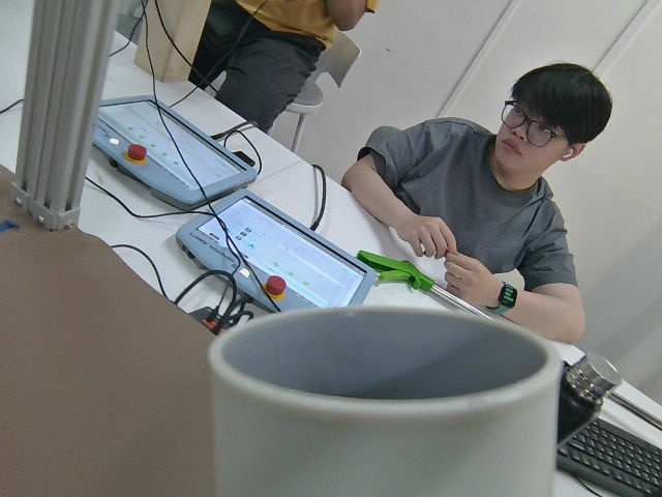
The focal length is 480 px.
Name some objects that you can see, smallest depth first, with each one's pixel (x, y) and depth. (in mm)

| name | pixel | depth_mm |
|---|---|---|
| aluminum profile post | [70, 39] | 398 |
| black bottle | [583, 385] | 564 |
| black keyboard | [604, 455] | 730 |
| tablet with red button | [278, 261] | 770 |
| tablet with red button | [147, 141] | 862 |
| green grabber tool | [388, 269] | 932 |
| black smartwatch | [508, 294] | 978 |
| eyeglasses | [513, 116] | 992 |
| white chair | [337, 59] | 1647 |

